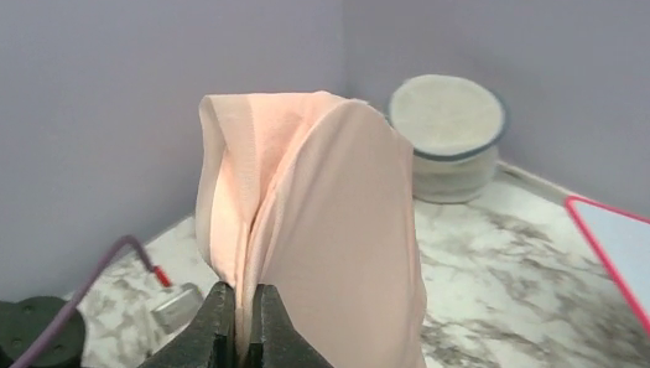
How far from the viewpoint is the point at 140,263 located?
78.2 cm

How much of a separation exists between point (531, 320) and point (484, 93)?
31.9 cm

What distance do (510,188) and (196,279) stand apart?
487mm

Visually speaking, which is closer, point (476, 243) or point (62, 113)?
point (62, 113)

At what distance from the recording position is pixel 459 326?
65.9 cm

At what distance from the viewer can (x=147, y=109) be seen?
2.497 feet

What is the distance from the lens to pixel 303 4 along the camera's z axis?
0.905 m

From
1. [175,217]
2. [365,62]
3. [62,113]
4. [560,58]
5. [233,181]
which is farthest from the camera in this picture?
[365,62]

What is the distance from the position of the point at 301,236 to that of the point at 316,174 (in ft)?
0.057

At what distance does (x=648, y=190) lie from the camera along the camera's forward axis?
2.462ft

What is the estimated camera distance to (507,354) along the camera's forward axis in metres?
0.626

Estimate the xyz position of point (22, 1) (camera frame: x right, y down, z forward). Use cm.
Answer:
(-34.0, -20.5, 58.7)

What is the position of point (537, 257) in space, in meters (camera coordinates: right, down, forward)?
(0.280, 0.098, 0.734)

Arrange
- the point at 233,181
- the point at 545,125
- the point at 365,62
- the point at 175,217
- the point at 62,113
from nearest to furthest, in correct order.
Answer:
the point at 233,181 < the point at 62,113 < the point at 545,125 < the point at 175,217 < the point at 365,62

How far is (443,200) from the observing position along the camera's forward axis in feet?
2.679

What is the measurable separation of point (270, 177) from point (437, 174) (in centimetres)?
65.4

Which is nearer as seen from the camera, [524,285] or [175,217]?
[524,285]

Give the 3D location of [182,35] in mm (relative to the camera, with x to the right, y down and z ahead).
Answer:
(-202, -209, 758)

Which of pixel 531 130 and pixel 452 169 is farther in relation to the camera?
pixel 531 130

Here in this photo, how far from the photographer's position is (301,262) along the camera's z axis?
150 mm

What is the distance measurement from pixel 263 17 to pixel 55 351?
0.644 meters

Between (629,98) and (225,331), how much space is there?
728mm

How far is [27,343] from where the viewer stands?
12.77 inches
